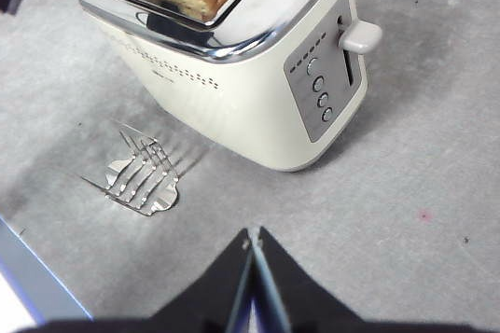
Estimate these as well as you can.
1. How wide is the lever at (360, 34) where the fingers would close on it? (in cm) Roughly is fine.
It's about 3 centimeters across.
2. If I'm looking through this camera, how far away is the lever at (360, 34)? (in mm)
Around 327 millimeters.
